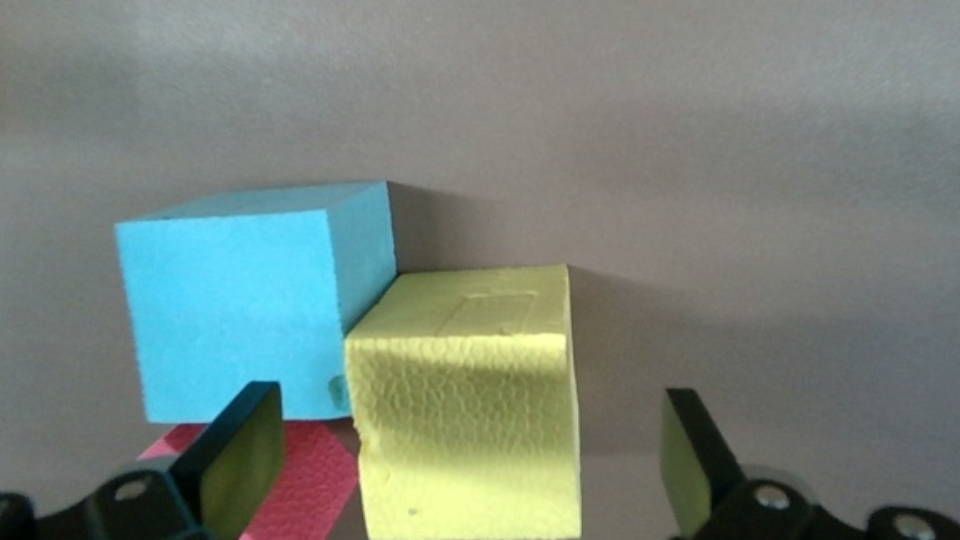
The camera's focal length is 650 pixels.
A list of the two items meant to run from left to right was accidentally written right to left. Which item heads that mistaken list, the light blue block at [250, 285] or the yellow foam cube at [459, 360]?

The yellow foam cube

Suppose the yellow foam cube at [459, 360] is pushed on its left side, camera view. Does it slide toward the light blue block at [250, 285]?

No

